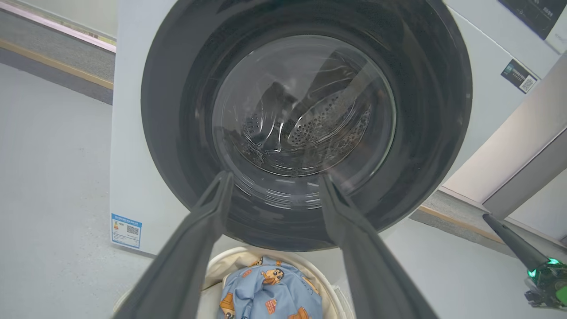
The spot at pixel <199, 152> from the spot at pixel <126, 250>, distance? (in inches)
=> About 17.2 in, straight-line.
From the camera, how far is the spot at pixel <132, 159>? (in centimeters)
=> 38.7 cm, roughly.
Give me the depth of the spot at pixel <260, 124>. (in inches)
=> That's 15.4 in.
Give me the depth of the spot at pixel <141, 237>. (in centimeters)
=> Estimated at 52.6 cm.
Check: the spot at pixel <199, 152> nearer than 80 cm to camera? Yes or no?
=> Yes.
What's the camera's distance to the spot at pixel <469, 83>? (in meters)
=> Estimated at 0.268 m.
